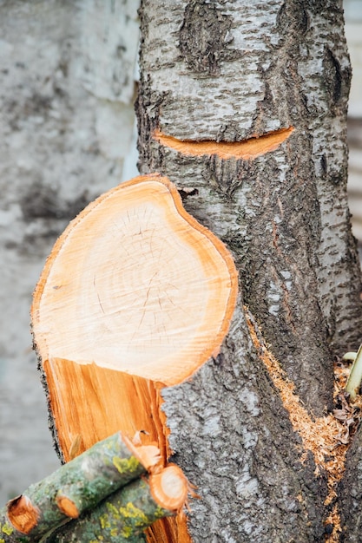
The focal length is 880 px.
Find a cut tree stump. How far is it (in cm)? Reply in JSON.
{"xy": [128, 315], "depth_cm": 81.9}
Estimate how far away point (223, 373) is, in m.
0.799
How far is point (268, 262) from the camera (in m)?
0.904
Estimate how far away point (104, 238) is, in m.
0.874
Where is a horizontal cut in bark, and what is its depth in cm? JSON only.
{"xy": [227, 147], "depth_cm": 90.2}
